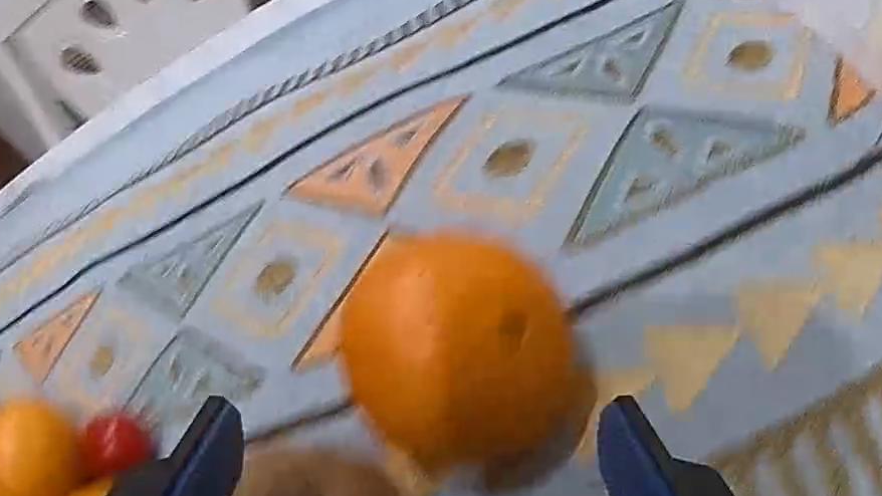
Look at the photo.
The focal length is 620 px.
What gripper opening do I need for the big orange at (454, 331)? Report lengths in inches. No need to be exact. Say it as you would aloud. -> Two inches
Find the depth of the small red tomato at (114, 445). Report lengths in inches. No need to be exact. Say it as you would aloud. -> Eight inches
